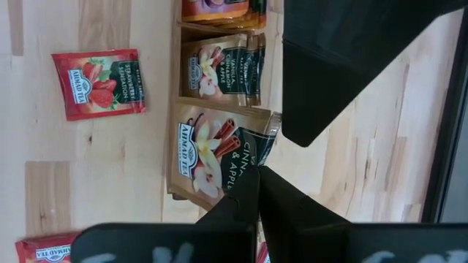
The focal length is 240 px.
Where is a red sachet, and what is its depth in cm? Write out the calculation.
Position in the image: (99, 76)
Endpoints: (95, 52), (103, 116)
Apparent size = sqrt((103 - 95)^2 + (116 - 52)^2) = 64 px
True size ≈ 6.4 cm
Depth = focal length * true size / apparent size = 240 * 6.4 / 64 = 24.0 cm
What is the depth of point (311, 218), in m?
0.060
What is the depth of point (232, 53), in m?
0.221
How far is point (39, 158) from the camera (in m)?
0.234
